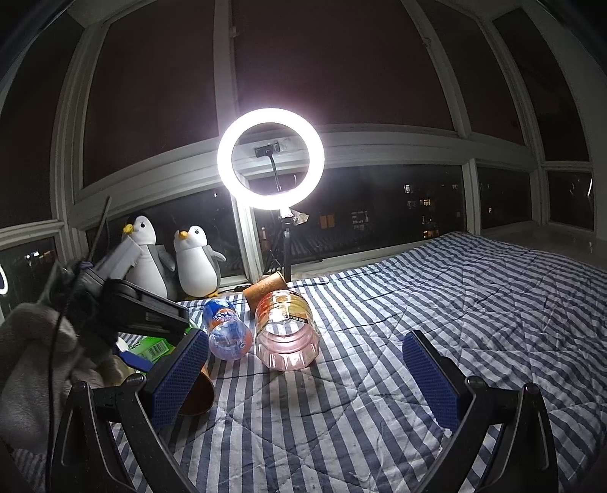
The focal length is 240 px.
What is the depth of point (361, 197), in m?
0.735
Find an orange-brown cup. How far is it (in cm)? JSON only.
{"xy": [253, 293], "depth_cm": 44.4}
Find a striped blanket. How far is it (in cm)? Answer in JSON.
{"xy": [473, 314], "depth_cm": 29.6}
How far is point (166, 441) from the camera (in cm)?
16.0
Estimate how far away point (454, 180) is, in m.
0.768
